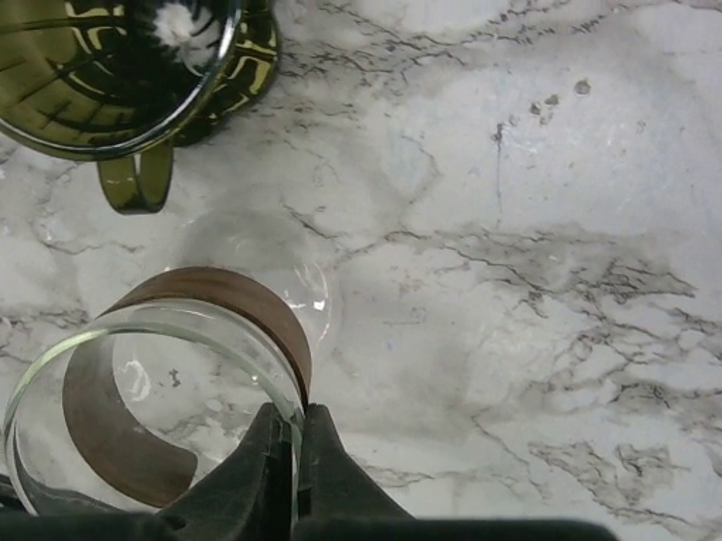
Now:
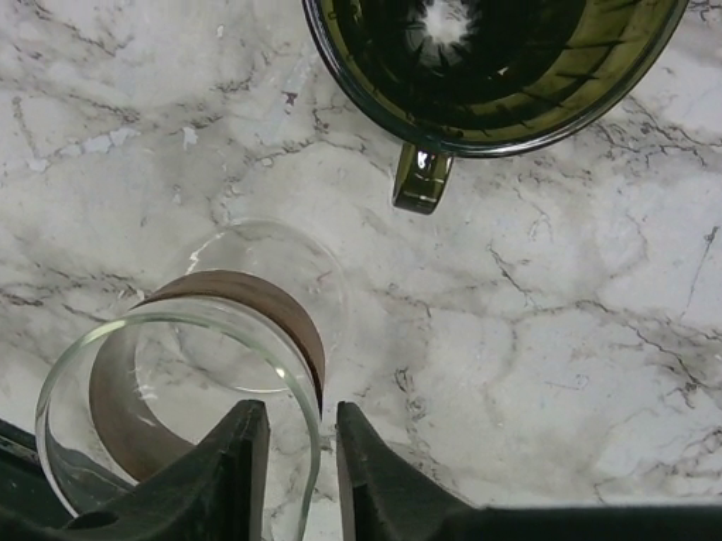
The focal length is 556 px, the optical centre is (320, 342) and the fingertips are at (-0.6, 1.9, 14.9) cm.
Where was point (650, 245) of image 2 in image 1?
[438, 160]
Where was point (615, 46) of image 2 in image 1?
out of view
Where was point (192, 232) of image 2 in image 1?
[28, 256]
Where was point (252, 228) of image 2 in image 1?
[73, 241]
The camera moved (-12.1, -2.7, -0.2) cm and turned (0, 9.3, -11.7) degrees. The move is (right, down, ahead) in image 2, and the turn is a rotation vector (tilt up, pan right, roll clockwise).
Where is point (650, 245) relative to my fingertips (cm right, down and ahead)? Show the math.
Match in image 1: (438, 160)
Lens distortion: small
Corrected for the turn = (438, 160) rotated by (0, -9.3, 11.7) degrees = (380, 183)
Parallax in x = 380 - 650 = -270 px
Pixels from centre = 380 - 320 = 60 px
Depth = (focal length * move right - pixels from centre * move ahead) / parallax = (556 * (-12.1) - 60 * (-0.2)) / (-270) = (-6727.6 - (-12)) / (-270) = -6715.6 / (-270) = 24.9 cm
Right of the camera: about 15.0 cm
Down from the camera: about -4.4 cm
From the fingertips = (right, down, depth) - fingertips = (15.0, -4.4, 24.9) - (-0.6, 1.9, 14.9) = (15.6, -6.3, 10.0) cm
Between the fingers? no
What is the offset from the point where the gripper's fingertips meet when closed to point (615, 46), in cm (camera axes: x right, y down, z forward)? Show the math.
Match in image 1: out of view, so can't triangulate
Depth by eye: about 15.7 cm
Right of the camera: about 8.5 cm
Down from the camera: about -8.5 cm
From the fingertips = (right, down, depth) - fingertips = (8.5, -8.5, 15.7) - (-0.6, 1.9, 14.9) = (9.1, -10.4, 0.8) cm
Between the fingers? no
